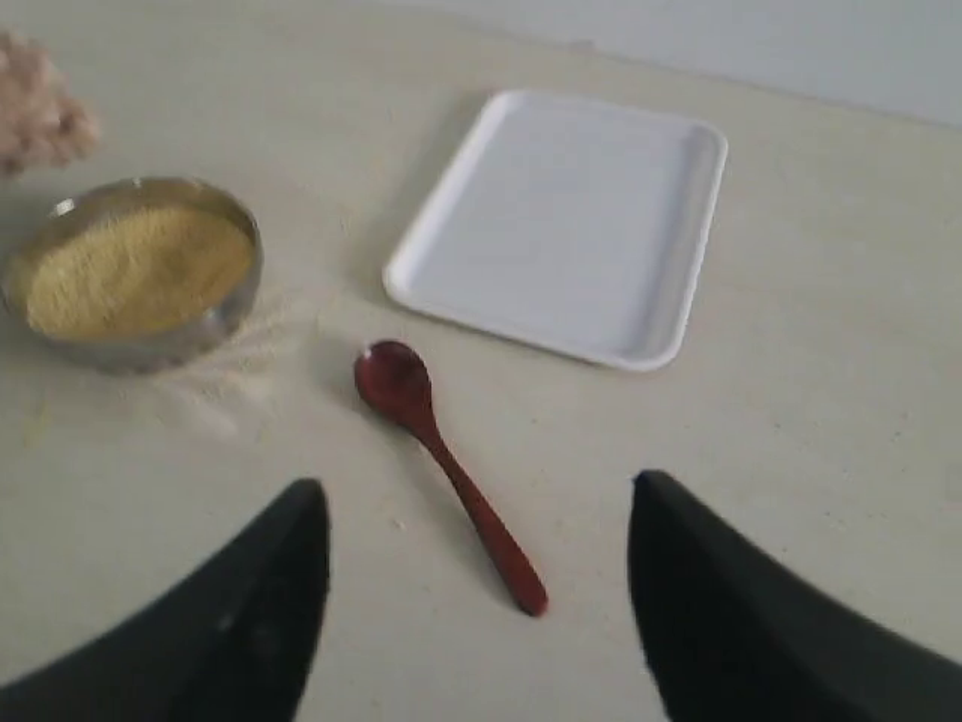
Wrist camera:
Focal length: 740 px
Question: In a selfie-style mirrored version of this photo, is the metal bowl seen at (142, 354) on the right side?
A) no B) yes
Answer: B

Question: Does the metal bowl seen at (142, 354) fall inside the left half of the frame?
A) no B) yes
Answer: B

